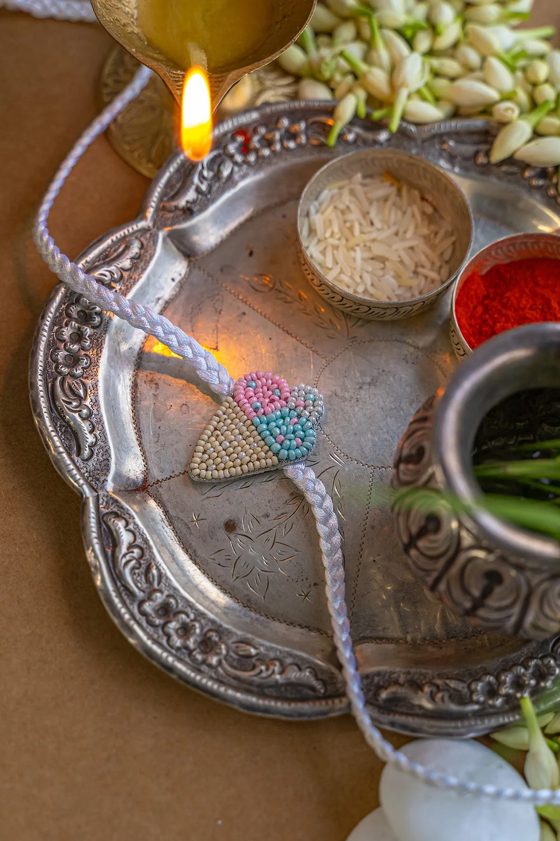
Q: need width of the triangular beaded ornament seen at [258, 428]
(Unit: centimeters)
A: It measures about 2.6 centimeters.
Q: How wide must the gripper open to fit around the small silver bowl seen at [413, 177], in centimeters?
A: 5.4 centimeters, roughly.
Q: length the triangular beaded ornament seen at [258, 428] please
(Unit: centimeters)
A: Roughly 4.3 centimeters at its longest.
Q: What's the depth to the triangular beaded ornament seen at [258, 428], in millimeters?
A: 287 millimeters.
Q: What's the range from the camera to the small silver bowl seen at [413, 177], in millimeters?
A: Somewhere near 314 millimeters.
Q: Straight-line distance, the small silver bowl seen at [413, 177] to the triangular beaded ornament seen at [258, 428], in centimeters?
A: 9.6 centimeters
